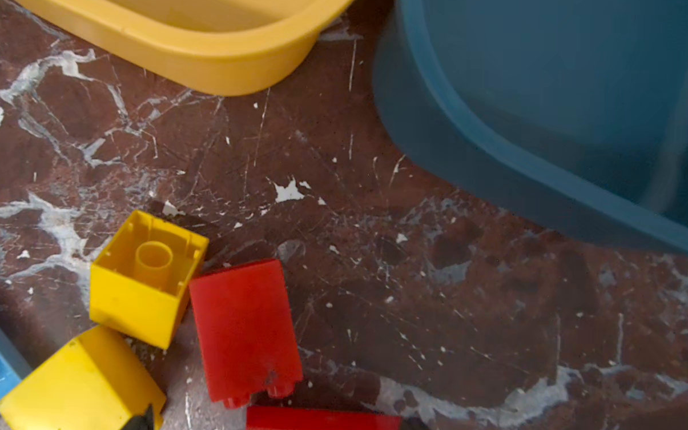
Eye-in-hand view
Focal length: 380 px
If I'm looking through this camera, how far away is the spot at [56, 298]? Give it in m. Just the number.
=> 0.14
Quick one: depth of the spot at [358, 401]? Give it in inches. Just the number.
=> 6
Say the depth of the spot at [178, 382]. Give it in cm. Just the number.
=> 15
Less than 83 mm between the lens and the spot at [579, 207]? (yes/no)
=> No.
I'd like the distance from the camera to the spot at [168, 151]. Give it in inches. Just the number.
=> 6
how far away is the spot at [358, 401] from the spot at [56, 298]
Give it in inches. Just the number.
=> 5
